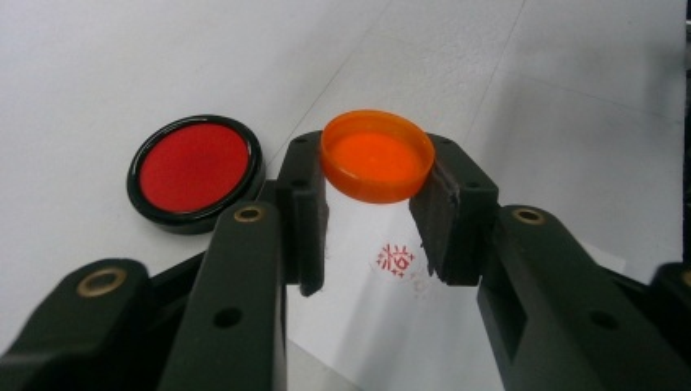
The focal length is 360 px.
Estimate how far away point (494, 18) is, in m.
0.257
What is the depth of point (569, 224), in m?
0.172
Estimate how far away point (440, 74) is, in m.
0.228
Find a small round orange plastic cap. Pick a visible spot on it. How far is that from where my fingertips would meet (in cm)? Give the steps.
Where the fingertips would meet: at (361, 180), depth ≈ 10.8 cm
Small round orange plastic cap: at (380, 158), depth ≈ 7.8 cm
Forward = object depth - fingertip depth = 7.8 - 10.8 = -3.0 cm
Right of the fingertips ≈ 0.3 cm
Down from the fingertips ≈ -0.4 cm
Straight-line distance = √(forward² + right² + down²) = √((-3.0)² + 0.3² + (-0.4)²) = 3.0 cm
